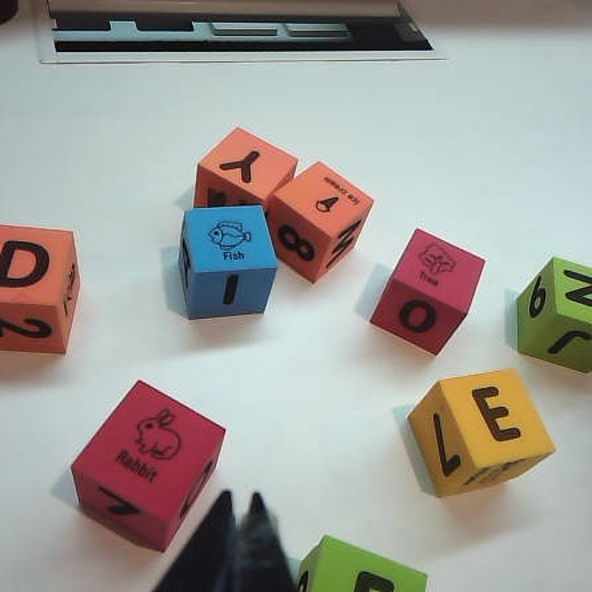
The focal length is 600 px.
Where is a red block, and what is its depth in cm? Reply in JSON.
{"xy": [143, 471], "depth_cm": 27.2}
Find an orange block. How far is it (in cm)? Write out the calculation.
Location: (15, 295)
Edges: (11, 350), (21, 227)
Span in pixels = sqrt((21 - 11)^2 + (350 - 227)^2) = 123 px
Physical span ≈ 6.9 cm
Depth = focal length * physical span / span in pixels = 600 * 6.9 / 123 = 33.7 cm
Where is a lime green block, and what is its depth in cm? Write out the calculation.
Location: (572, 311)
Edges: (559, 364), (589, 268)
Span in pixels = sqrt((589 - 559)^2 + (364 - 268)^2) = 101 px
Physical span ≈ 6.9 cm
Depth = focal length * physical span / span in pixels = 600 * 6.9 / 101 = 41.0 cm
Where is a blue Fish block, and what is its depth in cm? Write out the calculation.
Location: (228, 264)
Edges: (223, 207), (232, 315)
Span in pixels = sqrt((232 - 223)^2 + (315 - 207)^2) = 108 px
Physical span ≈ 6.8 cm
Depth = focal length * physical span / span in pixels = 600 * 6.8 / 108 = 37.8 cm
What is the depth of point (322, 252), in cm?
39.6
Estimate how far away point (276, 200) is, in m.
0.394
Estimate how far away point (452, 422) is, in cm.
32.4
